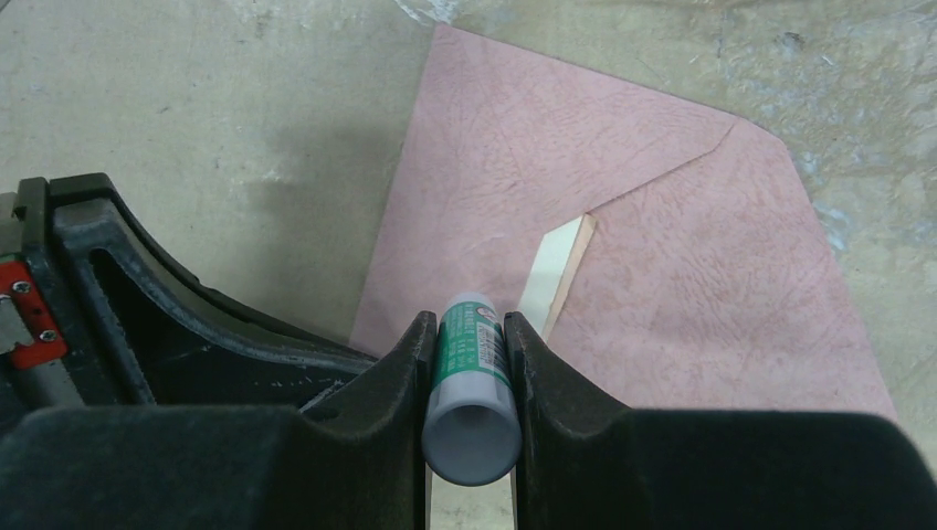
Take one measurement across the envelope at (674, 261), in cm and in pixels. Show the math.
Physical size ≈ 17.9 cm
Opposite edges: (392, 185), (855, 310)
Size in the image = √((855 − 392)² + (310 − 185)²) = 480 px
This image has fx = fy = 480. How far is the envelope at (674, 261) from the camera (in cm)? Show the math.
Depth = focal length × physical size ÷ size in the image = 480 × 17.9 ÷ 480 = 17.9 cm
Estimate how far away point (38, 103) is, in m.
0.195
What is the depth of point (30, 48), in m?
0.190
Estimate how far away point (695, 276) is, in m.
0.179
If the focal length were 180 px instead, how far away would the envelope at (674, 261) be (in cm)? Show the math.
Depth = focal length × physical size ÷ size in the image = 180 × 17.9 ÷ 480 = 6.7 cm
